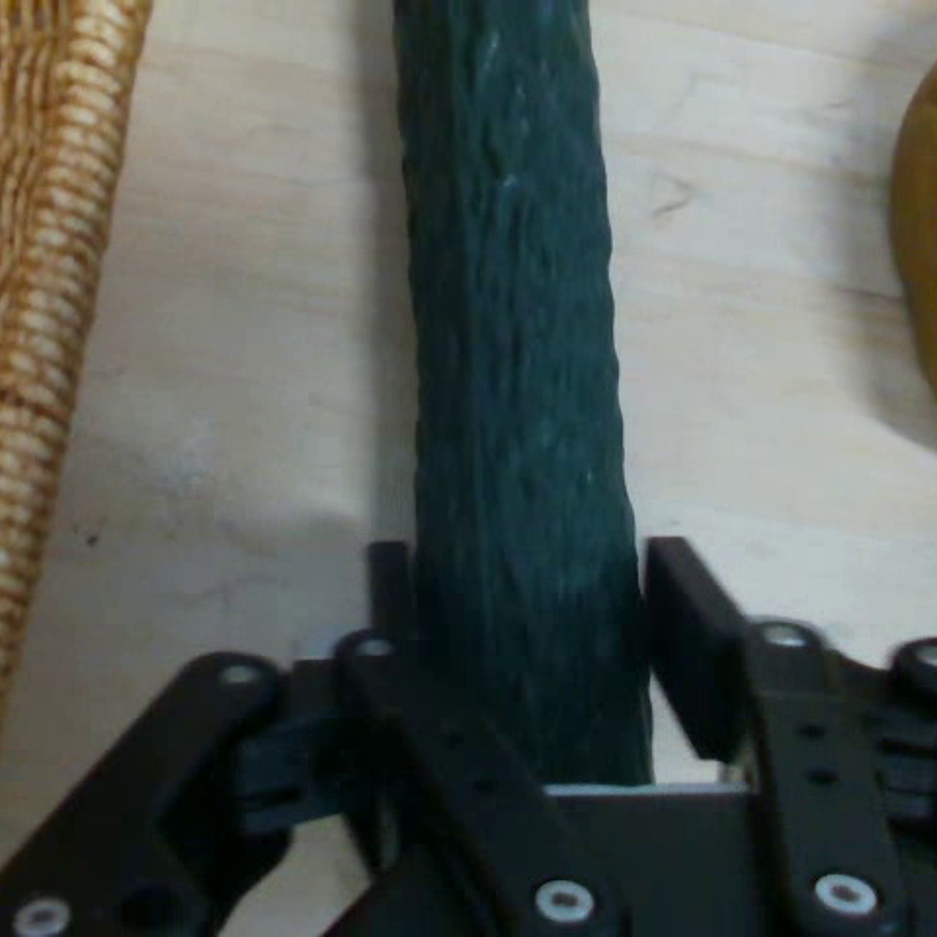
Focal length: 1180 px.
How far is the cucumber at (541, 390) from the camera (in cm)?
19.4
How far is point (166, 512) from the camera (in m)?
0.22
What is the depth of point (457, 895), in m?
0.10
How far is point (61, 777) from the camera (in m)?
0.21
